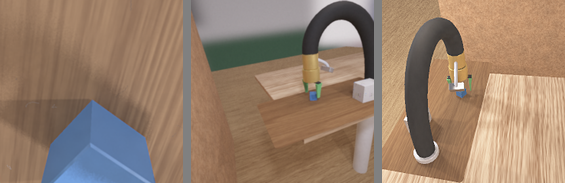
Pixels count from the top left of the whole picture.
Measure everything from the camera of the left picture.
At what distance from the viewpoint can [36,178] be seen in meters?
0.162

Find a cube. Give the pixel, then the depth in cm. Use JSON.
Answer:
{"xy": [97, 167], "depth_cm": 11.3}

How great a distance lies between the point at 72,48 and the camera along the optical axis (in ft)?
0.415

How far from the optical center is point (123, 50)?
12.6 centimetres

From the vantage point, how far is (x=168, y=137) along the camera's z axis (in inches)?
5.79

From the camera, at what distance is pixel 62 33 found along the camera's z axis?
123 mm

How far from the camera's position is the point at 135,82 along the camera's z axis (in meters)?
0.133

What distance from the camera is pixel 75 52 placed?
0.127m

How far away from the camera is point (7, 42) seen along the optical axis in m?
0.126
